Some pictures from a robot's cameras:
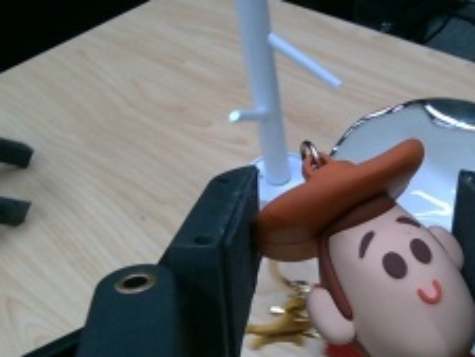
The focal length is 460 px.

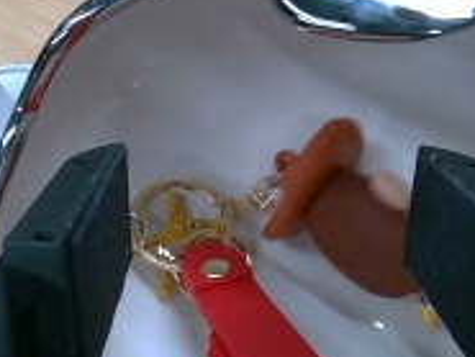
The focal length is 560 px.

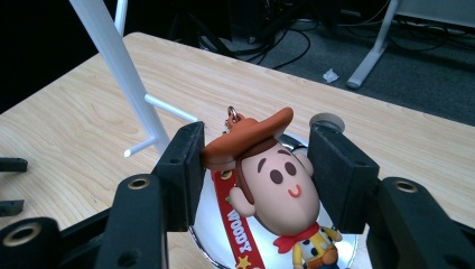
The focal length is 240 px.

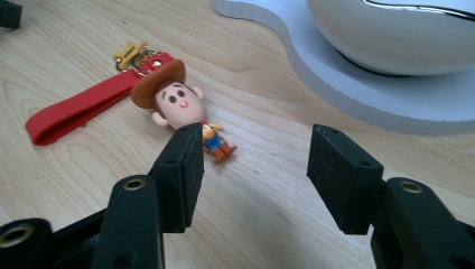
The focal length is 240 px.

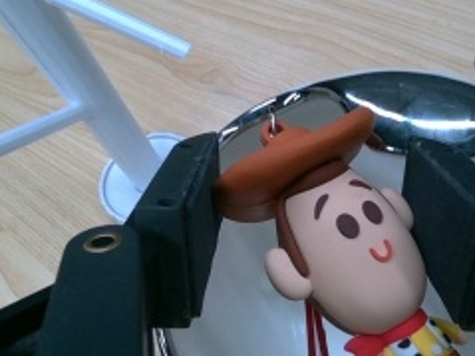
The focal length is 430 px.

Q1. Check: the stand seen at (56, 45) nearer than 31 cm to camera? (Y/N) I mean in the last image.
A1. Y

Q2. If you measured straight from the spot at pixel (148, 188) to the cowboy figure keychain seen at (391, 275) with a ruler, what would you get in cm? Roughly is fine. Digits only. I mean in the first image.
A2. 35

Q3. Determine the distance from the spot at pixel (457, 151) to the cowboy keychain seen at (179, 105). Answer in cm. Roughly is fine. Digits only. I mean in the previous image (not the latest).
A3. 17

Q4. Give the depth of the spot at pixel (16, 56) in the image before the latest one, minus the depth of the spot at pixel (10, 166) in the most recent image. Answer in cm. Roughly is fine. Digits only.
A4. -8

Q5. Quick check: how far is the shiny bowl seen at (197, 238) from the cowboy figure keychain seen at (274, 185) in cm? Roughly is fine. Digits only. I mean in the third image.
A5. 14

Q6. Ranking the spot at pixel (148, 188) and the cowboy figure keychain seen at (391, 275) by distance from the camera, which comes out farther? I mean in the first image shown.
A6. spot at pixel (148, 188)

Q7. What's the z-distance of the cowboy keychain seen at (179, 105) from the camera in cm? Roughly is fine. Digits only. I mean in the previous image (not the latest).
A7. 14

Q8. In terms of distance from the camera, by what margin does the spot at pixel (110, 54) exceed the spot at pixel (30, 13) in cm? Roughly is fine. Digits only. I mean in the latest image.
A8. 18

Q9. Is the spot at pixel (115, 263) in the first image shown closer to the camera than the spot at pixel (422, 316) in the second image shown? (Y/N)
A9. N

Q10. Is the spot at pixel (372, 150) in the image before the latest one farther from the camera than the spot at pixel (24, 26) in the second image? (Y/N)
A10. N

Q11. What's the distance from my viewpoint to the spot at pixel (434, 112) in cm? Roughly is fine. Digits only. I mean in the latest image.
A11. 10

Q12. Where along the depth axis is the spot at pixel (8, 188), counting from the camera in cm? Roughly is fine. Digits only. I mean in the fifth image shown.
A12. 28

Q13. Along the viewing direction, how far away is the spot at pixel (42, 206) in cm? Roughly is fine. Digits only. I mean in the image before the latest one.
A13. 14

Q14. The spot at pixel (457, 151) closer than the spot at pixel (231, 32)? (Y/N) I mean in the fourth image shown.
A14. Y

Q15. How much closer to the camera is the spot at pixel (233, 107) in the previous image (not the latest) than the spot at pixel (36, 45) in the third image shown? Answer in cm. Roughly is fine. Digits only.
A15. 69

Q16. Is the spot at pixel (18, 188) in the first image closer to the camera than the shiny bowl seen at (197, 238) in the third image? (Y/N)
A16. N

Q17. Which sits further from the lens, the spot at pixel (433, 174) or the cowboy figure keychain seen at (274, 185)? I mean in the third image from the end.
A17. spot at pixel (433, 174)

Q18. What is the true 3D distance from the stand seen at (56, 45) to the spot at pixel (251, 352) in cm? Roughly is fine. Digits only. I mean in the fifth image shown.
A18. 13

